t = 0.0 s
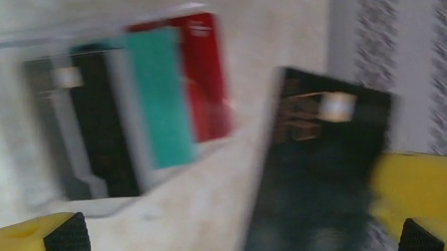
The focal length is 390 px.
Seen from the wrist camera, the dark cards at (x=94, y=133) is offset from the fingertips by 3.2 in to the left.
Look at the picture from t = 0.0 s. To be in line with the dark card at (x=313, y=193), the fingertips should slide 1.1 in to the right.
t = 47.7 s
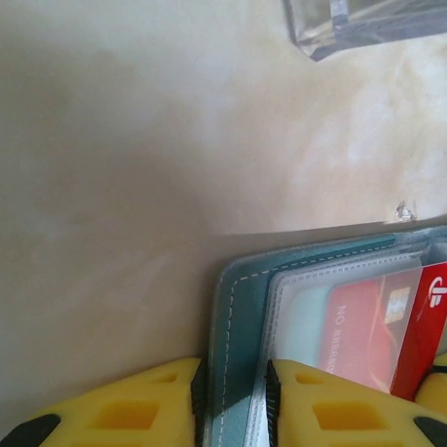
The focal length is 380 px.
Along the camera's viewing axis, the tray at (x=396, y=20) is 3.4 in out.
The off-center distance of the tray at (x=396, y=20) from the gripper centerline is 1.4 in to the right.
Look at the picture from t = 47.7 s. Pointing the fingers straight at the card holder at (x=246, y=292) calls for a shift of 0.1 in to the right and 1.0 in up.
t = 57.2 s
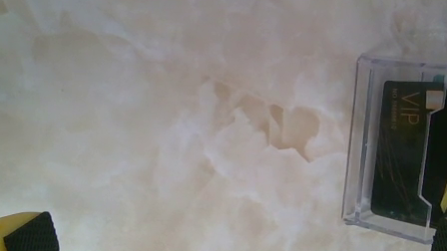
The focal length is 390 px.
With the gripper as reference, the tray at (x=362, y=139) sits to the right.
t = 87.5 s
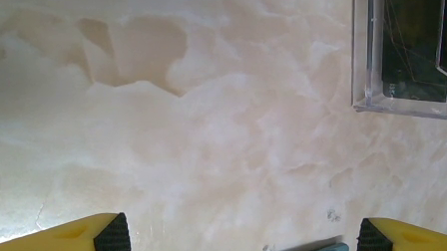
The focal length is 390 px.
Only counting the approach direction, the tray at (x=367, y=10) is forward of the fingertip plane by 5.7 in.
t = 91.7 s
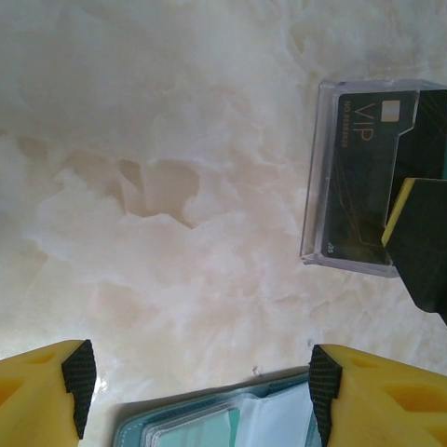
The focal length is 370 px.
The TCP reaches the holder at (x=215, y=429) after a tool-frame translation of 0.3 in to the right, 4.1 in down and 2.1 in forward.
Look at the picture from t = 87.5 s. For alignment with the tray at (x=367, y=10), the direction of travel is right.
